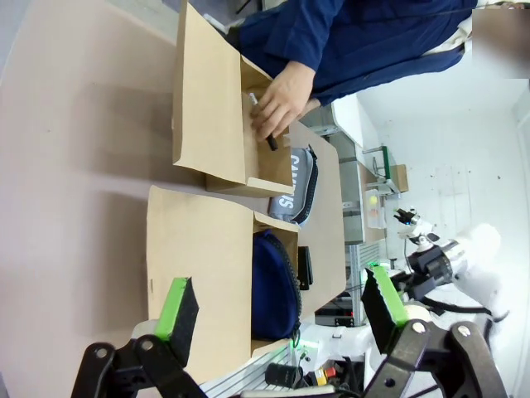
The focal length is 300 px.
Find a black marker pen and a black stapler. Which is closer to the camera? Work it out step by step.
Black marker pen: at (271, 143), depth ≈ 62.7 cm
Black stapler: at (305, 267), depth ≈ 80.1 cm
Comparison: 62.7 < 80.1
Closer to the camera: black marker pen
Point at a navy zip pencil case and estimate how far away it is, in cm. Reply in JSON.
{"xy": [273, 287], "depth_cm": 55.4}
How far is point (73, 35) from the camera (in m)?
0.300
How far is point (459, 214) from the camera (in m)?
2.846
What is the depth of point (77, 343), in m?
0.283
